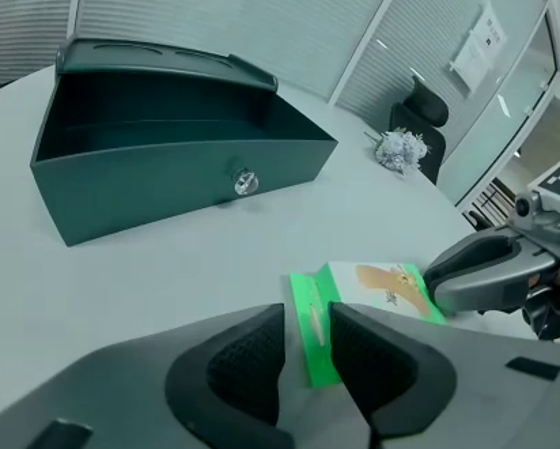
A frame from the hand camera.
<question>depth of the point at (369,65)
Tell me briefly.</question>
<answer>Looks like 72 centimeters.</answer>
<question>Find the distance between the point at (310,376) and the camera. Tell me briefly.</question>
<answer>Estimated at 10 centimeters.</answer>
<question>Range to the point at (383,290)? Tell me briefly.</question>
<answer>Depth: 13 centimeters.</answer>
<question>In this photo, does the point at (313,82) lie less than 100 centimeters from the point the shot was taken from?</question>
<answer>yes</answer>
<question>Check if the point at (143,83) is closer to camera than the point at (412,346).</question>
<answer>no</answer>
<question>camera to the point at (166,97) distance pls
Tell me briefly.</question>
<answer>The camera is 18 centimeters from the point at (166,97).</answer>
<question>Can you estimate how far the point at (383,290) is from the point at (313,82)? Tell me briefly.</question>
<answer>Best guess: 91 centimeters.</answer>
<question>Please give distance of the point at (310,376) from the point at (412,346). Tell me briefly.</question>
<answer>Looks like 7 centimeters.</answer>
